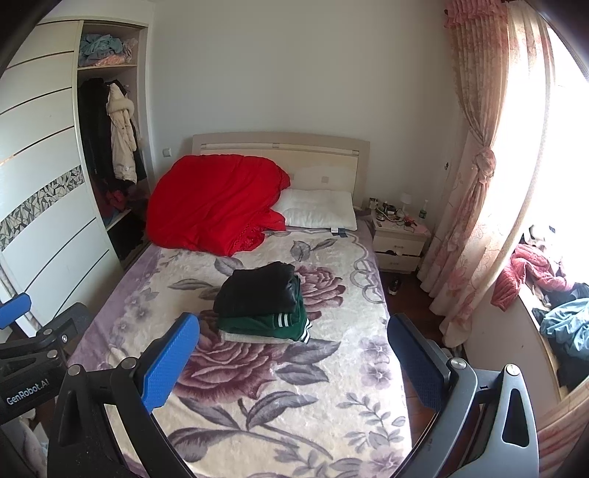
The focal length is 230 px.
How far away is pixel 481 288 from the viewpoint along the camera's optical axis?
5.178ft

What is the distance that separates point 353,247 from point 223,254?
35.36 inches

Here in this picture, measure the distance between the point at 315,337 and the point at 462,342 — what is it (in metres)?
1.737

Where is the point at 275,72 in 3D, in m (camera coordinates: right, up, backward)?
(-0.195, 1.722, -1.755)

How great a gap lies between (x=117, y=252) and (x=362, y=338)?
263.0 cm

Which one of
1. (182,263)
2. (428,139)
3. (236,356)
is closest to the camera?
(236,356)

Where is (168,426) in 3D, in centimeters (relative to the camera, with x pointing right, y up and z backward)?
(-49.7, -69.1, -61.5)

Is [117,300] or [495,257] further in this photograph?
[495,257]

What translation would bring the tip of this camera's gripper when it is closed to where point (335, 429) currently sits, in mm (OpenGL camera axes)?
(152, -653, -567)

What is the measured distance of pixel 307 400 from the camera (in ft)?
2.610

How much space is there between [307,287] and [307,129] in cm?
158.4

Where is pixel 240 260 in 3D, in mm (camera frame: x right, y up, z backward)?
(-345, -58, -1443)

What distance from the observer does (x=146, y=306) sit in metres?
1.072

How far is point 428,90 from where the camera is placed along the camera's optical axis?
166.7 cm

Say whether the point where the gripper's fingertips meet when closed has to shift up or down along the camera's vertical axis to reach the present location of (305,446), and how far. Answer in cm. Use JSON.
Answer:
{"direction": "down", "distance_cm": 69.0}

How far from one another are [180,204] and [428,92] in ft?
8.387

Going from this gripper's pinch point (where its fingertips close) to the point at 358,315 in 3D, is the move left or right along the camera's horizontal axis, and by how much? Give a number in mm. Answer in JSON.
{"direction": "right", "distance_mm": 329}

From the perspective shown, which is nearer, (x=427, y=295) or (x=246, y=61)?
(x=246, y=61)

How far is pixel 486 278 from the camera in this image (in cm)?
153.6

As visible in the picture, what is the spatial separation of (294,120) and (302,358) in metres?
2.046

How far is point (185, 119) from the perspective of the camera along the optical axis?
206.7cm

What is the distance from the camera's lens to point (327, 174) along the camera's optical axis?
86.58 inches

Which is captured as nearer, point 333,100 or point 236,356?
point 236,356

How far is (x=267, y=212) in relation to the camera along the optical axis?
5.757ft

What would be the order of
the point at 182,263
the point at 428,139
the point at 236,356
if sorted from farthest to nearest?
the point at 428,139 → the point at 182,263 → the point at 236,356

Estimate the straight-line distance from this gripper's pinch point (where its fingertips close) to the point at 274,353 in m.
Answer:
0.936

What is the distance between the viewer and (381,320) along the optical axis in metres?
1.136
